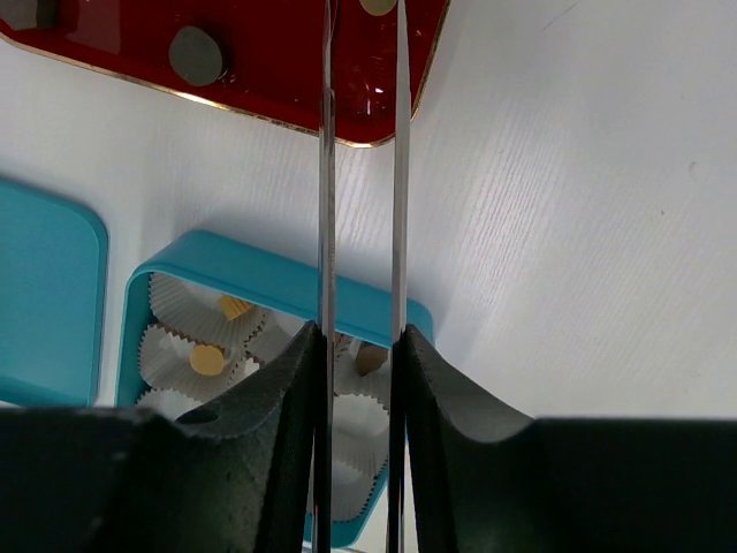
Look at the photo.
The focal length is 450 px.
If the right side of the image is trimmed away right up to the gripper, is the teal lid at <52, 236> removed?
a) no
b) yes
a)
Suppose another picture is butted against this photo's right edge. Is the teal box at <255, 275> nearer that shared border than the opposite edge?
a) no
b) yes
a)
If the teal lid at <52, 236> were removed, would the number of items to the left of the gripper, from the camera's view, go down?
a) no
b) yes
b)
